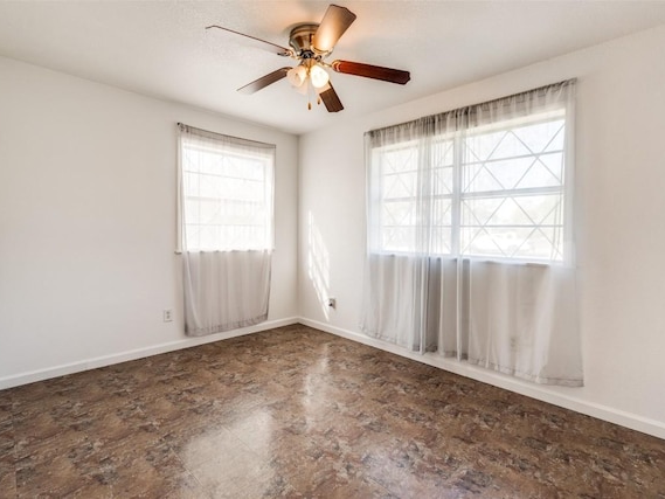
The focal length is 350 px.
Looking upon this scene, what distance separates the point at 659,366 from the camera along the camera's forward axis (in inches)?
89.1

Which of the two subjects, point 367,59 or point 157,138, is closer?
point 367,59

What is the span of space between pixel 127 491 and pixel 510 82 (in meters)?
3.70

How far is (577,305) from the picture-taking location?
99.8 inches

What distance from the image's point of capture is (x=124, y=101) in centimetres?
334

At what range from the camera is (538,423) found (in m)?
2.38

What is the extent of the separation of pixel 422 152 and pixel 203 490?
120 inches

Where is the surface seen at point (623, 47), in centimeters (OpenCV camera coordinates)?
(195, -135, 237)

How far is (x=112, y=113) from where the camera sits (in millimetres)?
3269

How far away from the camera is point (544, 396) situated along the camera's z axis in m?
2.71

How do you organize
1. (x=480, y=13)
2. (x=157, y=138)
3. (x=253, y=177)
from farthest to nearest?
(x=253, y=177) → (x=157, y=138) → (x=480, y=13)

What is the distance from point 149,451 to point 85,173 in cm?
241

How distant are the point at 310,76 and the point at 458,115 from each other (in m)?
1.50

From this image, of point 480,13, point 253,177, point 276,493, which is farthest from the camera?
point 253,177

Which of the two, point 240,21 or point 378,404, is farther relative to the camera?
point 378,404

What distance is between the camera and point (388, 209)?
373cm

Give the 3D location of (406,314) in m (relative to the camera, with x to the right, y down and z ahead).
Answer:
(0.74, 0.66, 3.57)

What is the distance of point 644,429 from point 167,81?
445 cm

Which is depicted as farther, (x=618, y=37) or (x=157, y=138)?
(x=157, y=138)

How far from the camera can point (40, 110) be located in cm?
290

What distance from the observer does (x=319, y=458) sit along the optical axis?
1.99 metres

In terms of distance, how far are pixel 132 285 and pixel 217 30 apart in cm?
242

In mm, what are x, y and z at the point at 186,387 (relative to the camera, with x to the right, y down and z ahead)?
(-1189, 1122, 2887)
